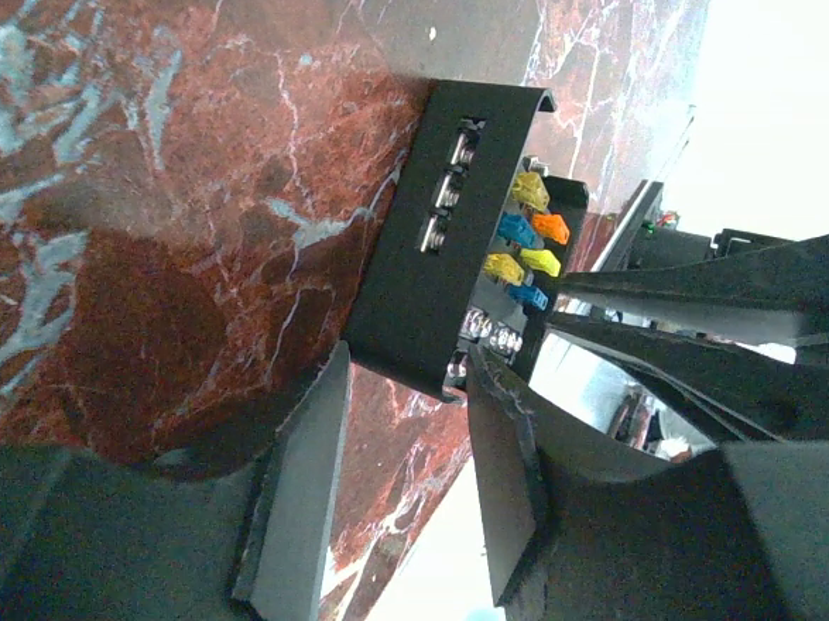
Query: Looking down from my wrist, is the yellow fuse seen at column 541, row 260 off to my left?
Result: no
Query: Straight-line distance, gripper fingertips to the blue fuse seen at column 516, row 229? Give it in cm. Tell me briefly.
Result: Something like 4.9 cm.
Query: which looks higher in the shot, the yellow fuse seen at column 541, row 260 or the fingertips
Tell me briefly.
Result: The yellow fuse seen at column 541, row 260 is higher in the shot.
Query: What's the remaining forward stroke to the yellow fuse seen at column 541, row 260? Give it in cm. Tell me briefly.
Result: I'd say 4.3 cm.
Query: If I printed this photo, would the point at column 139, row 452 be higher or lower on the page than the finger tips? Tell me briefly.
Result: The point at column 139, row 452 is lower in the photo.
